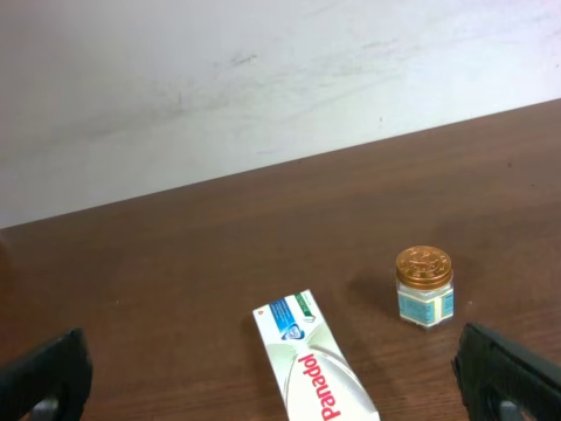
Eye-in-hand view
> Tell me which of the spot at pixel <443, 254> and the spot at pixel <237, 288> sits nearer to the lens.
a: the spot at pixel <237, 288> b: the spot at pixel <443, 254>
b: the spot at pixel <443, 254>
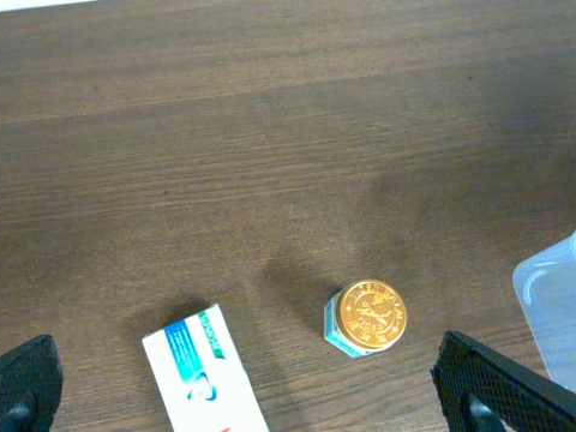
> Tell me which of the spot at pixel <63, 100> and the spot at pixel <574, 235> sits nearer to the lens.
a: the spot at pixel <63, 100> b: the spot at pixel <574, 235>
b: the spot at pixel <574, 235>
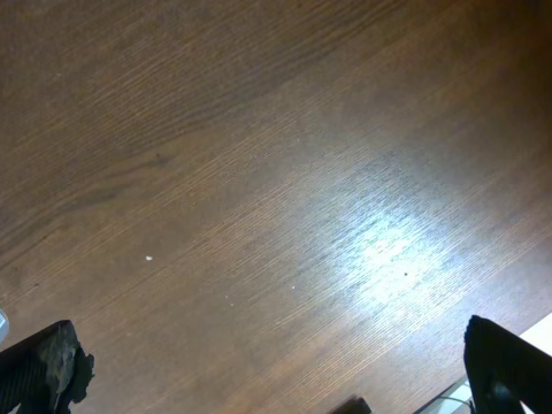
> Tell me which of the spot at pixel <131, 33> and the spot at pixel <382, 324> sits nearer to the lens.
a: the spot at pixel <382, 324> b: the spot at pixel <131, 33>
b: the spot at pixel <131, 33>
